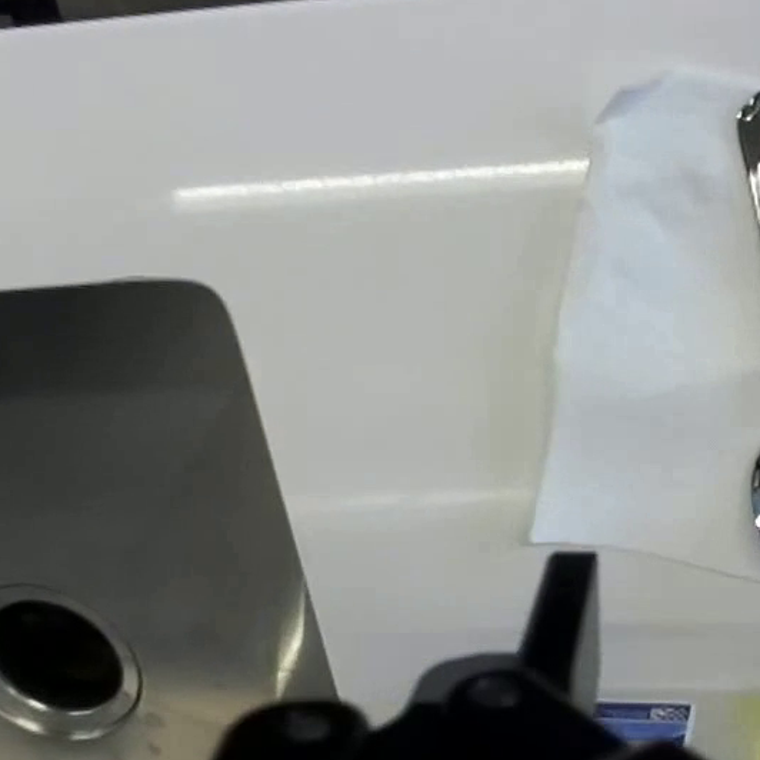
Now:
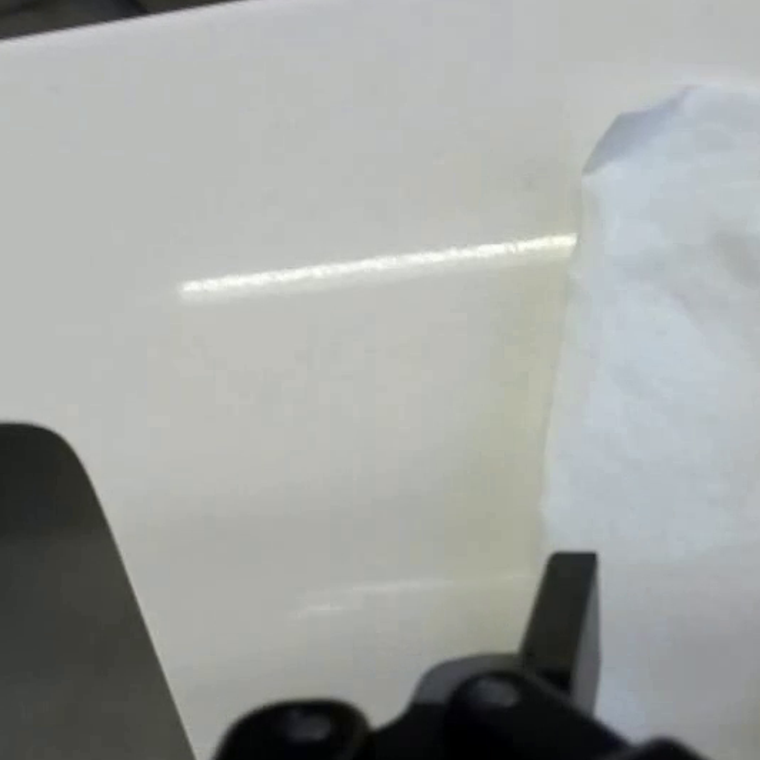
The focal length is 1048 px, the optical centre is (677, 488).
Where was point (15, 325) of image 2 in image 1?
[188, 210]
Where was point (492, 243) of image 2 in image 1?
[529, 169]
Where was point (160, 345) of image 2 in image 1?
[292, 229]
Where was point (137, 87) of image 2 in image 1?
[290, 49]
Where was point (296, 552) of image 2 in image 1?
[377, 383]
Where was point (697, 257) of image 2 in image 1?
[669, 185]
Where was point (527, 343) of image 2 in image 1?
[550, 240]
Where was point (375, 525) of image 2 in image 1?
[435, 366]
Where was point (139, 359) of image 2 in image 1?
[275, 239]
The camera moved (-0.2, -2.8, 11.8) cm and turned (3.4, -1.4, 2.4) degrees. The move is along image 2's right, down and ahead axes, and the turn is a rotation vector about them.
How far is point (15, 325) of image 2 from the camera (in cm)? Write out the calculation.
Same point in image 1: (188, 210)
Lens distortion: small
Without the rotation = (188, 210) rotated by (-3.4, 1.4, -2.4) degrees = (215, 298)
Disparity in x = 215 - 15 = 200 px
Pixels from centre = 215 - 677 = -462 px
Depth = (focal length * move right - pixels from centre * move ahead) / disparity = (1048 * (-0.2) - (-462) * 11.8) / 200 = (-209.6 - (-5451.6)) / 200 = 5242 / 200 = 26.2 cm
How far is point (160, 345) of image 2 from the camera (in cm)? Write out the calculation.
Same point in image 1: (292, 229)
Lens distortion: small
Without the rotation = (292, 229) rotated by (-3.4, 1.4, -2.4) degrees = (316, 311)
Disparity in x = 316 - 160 = 156 px
Pixels from centre = 316 - 677 = -361 px
Depth = (focal length * move right - pixels from centre * move ahead) / disparity = (1048 * (-0.2) - (-361) * 11.8) / 156 = (-209.6 - (-4259.8)) / 156 = 4050.2 / 156 = 26.0 cm
